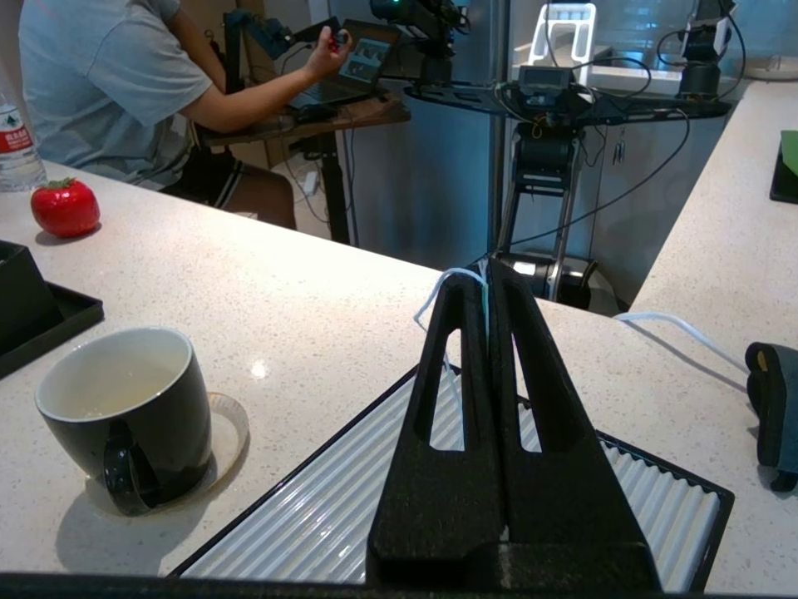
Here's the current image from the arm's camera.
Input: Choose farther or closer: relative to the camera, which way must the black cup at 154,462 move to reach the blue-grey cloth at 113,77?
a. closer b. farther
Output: b
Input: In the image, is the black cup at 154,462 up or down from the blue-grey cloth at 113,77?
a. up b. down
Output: b
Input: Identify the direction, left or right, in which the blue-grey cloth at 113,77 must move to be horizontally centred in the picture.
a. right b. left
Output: a
